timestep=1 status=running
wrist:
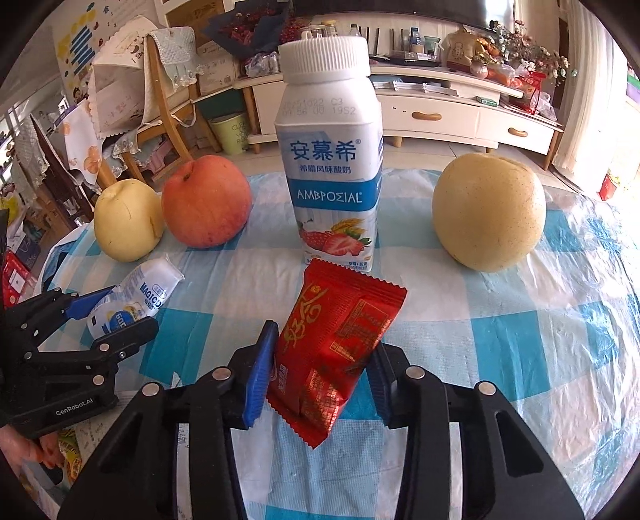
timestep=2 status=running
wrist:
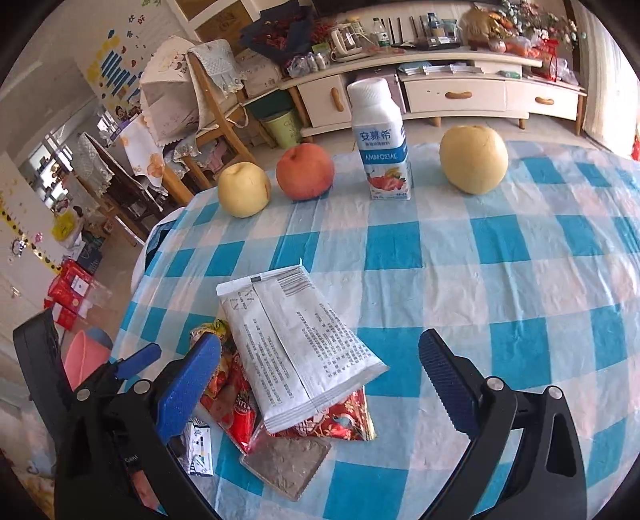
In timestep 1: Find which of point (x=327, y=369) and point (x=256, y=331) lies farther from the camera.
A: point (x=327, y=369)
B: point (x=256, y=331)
B
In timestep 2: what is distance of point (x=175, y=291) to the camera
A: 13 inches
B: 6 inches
A
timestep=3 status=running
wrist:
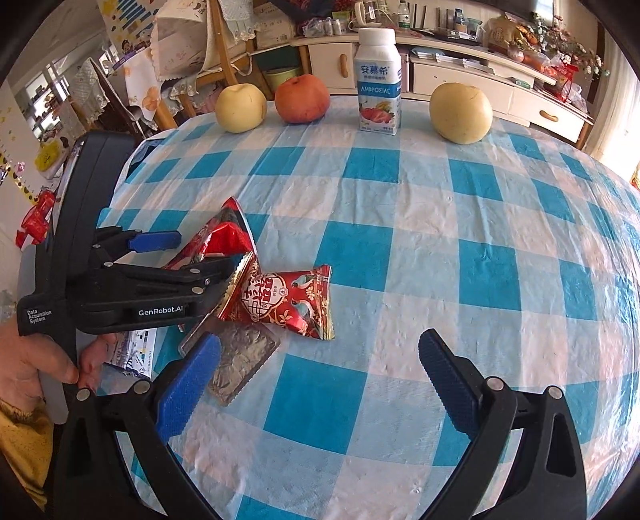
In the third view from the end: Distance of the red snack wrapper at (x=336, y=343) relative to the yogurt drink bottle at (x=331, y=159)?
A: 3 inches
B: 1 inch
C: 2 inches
A
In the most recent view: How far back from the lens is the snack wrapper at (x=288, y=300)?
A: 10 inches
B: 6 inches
B
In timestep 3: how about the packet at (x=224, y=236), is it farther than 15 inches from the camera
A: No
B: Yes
A
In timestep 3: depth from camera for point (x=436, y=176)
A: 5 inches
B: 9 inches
B
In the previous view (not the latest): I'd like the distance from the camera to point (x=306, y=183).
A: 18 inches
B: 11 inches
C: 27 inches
B
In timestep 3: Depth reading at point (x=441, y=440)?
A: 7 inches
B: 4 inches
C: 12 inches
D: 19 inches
B
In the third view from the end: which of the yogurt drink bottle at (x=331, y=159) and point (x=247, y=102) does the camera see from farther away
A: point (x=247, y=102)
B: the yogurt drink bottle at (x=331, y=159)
A
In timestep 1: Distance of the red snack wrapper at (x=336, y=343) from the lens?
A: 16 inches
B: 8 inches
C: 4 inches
C
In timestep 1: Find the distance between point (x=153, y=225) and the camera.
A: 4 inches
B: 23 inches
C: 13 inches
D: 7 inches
D
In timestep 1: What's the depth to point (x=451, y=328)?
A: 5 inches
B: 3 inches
A
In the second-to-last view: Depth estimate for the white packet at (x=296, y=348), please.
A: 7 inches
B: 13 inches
A
